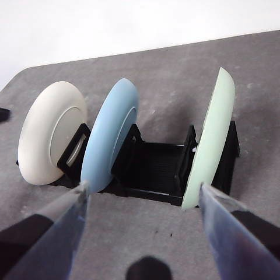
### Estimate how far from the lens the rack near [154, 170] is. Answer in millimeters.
485 millimeters

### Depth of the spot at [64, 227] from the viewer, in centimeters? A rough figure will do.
10 centimeters

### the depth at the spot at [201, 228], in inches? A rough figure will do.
15 inches

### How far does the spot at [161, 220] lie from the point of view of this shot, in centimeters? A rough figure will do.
42 centimeters

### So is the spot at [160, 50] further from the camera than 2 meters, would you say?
No

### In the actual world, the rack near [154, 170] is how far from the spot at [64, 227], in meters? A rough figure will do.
0.39 meters

